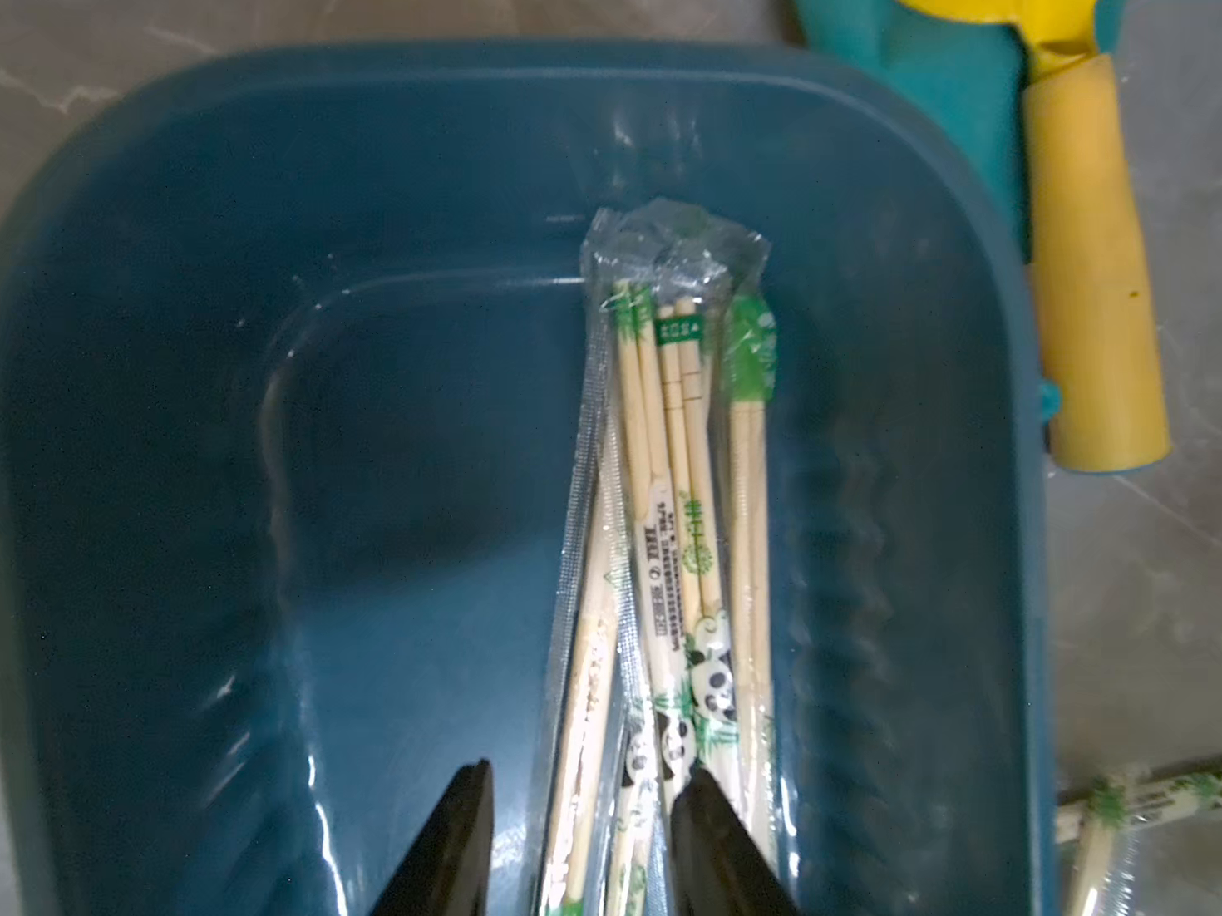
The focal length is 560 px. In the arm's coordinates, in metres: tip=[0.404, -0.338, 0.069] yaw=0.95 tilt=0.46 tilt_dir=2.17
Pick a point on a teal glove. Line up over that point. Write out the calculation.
Teal glove: pixel (954, 67)
Where the gripper would land: (536, 676)
Gap right in the image ~ 0.104 m
Gap up in the image ~ 0.147 m
Image right, in the arm's axes = (cos(yaw), sin(yaw)) = (cos(0.95), sin(0.95)) = (0.582, 0.813)
Image up, in the arm's axes = (-sin(yaw), cos(yaw)) = (-0.813, 0.582)
Move = gap right * image right + gap up * image up = 0.104 * (0.582, 0.813) + 0.147 * (-0.813, 0.582) = (-0.059, 0.170) m
New position = tip + move = (0.404, -0.338) + (-0.059, 0.170) = (0.345, -0.168) m
Length of the move = sqrt((-0.059)**2 + 0.170**2) = 0.180 m
Lined up already (within 0.02 m)? 0.180 >= 0.02, so no
